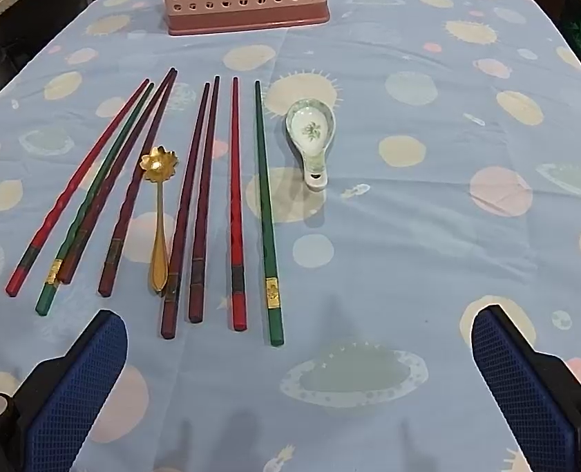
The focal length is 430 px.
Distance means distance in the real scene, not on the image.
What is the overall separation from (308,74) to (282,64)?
0.03 meters

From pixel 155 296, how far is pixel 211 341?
47 millimetres

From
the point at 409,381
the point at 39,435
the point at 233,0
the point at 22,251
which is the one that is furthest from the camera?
the point at 233,0

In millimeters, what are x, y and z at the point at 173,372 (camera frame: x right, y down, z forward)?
(-63, 75, 219)

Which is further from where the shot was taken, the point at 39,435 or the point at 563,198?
the point at 563,198

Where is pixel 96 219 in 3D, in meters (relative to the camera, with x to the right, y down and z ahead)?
(-0.139, -0.010, 0.284)

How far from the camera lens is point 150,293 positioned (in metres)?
0.25

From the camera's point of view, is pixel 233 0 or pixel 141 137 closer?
pixel 141 137

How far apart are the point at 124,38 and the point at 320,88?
0.874ft

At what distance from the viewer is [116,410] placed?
0.20 m

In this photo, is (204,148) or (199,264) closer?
(199,264)

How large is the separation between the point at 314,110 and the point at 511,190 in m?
0.17

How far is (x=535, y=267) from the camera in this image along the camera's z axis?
9.56 inches

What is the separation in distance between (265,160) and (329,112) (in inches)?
2.64

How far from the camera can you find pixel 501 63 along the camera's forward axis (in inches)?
14.97

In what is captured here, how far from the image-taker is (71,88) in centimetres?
38.9

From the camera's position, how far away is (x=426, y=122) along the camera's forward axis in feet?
1.07

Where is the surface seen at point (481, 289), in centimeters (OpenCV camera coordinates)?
(11.4, 3.4, 23.7)

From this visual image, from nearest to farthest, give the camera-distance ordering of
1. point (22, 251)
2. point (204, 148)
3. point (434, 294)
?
point (434, 294), point (22, 251), point (204, 148)

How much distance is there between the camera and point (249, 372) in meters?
0.22

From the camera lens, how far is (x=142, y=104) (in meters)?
0.36

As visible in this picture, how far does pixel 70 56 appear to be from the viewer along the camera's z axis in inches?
17.00

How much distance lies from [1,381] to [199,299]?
0.468 feet
